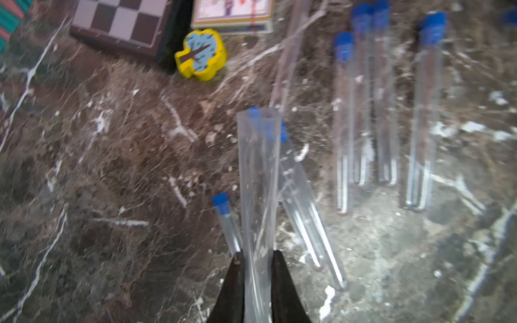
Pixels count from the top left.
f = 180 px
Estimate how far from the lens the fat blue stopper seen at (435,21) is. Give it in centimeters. 15.4 cm from the camera.
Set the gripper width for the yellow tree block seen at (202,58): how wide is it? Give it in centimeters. 5.7 cm or so.
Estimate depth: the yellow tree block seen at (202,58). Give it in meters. The yellow tree block seen at (202,58) sits about 0.199 m away.
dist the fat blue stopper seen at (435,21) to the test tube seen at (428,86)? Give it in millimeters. 49 mm or so.
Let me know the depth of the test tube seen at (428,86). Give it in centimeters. The camera is 16.4 cm from the test tube seen at (428,86).
